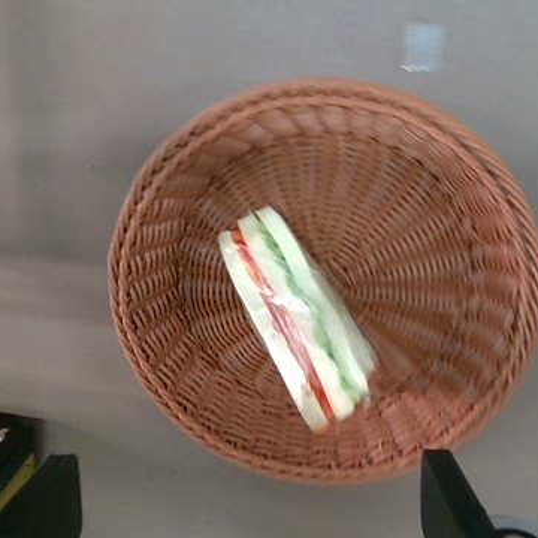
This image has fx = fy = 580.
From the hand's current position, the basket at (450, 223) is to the right.
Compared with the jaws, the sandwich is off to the right.
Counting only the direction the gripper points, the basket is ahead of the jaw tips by 10 inches.
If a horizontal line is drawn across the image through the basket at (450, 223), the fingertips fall below it.
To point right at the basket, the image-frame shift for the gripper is up.
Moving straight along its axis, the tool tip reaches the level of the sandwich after 8 inches.
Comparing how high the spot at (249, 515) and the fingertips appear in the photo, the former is lower.
